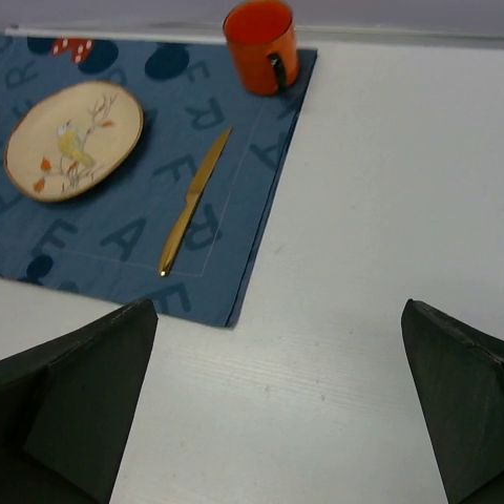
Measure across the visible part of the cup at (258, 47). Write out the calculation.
Physical size: about 8.0 cm
Edges: (231, 52), (295, 42)
Size in the image = sqrt((295 - 231)^2 + (52 - 42)^2) = 65 px
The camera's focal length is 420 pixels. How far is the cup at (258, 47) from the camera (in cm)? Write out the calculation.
Distance from the camera = focal length * physical size / size in the image = 420 * 8.0 / 65 = 51.7 cm
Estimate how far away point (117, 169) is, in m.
0.54
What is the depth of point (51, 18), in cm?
73.7
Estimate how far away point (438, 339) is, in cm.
11.3
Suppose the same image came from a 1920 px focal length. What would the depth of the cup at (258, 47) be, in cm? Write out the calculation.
Distance from the camera = focal length * physical size / size in the image = 1920 * 8.0 / 65 = 236.3 cm
